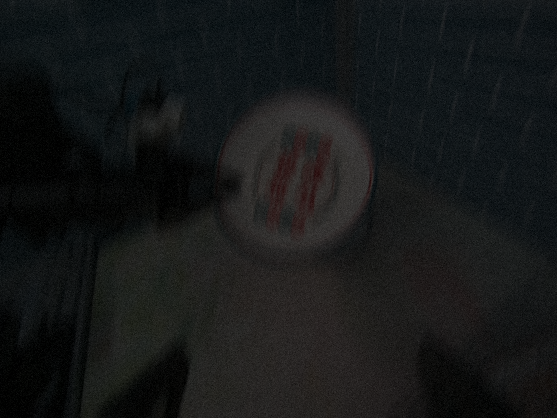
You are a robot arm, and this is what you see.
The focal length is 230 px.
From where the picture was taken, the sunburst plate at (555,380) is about 0.191 m away.
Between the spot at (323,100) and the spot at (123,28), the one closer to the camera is the spot at (323,100).
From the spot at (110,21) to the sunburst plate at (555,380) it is 0.738 m.
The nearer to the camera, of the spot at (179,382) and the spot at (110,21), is the spot at (179,382).
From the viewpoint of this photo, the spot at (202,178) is 0.272 m away.
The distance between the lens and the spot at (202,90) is 0.541 m.
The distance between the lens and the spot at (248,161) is 0.289 m.
